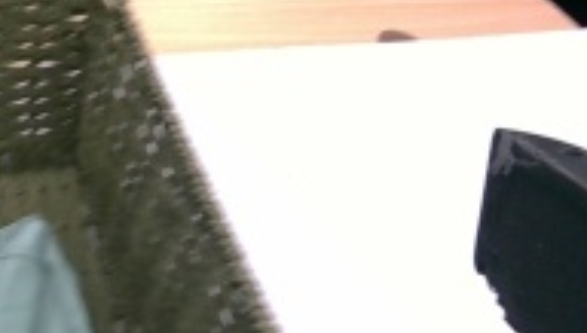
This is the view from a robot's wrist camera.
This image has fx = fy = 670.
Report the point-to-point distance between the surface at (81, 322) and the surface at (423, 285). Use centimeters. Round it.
20
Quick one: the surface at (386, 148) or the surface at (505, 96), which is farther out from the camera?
surface at (505, 96)
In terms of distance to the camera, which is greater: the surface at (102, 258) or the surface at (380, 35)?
surface at (380, 35)
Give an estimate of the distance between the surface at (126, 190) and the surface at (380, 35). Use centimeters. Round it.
38
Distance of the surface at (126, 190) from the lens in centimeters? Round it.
29
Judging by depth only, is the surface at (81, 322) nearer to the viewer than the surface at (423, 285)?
yes
